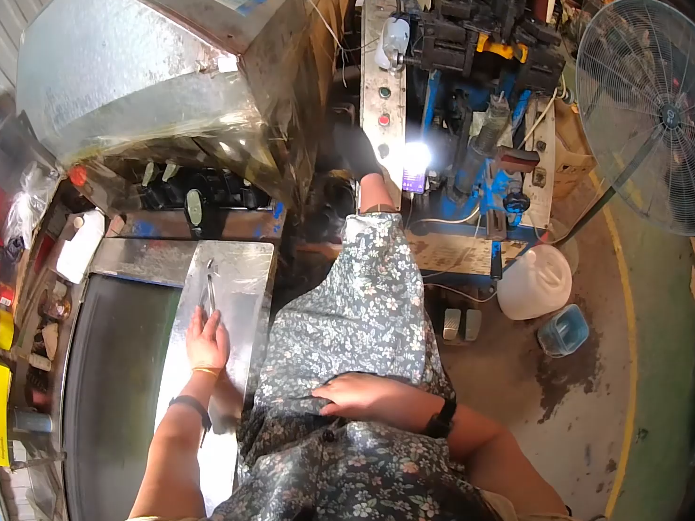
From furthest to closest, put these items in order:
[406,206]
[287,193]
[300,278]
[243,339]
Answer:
[300,278] > [406,206] > [287,193] > [243,339]

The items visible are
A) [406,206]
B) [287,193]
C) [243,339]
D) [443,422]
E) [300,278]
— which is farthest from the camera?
[300,278]

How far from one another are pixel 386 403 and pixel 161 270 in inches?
25.68

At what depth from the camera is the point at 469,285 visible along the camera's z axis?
1.379m

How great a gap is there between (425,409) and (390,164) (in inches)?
26.07

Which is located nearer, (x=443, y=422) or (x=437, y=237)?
(x=443, y=422)

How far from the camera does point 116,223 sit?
2.600 feet

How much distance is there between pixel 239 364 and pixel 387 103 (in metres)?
0.789

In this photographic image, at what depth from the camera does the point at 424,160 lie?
0.839 metres

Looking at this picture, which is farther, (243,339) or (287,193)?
(287,193)

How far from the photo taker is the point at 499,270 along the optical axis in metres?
0.541

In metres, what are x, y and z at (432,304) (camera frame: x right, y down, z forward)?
(0.416, 0.216, 1.366)

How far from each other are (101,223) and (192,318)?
0.576 m

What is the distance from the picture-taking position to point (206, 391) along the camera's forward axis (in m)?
0.467

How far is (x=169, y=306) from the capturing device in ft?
2.110

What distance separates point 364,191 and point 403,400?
48.9 centimetres

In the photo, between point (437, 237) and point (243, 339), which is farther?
point (437, 237)

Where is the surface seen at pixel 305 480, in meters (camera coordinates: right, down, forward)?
(-0.036, 0.220, 0.226)

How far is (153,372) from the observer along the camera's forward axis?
0.563 meters

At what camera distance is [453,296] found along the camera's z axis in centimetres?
139.6

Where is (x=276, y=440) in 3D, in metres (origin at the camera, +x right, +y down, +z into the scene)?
(-0.121, 0.326, 0.441)

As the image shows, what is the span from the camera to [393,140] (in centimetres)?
79.1

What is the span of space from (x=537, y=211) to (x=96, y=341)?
142.7 centimetres
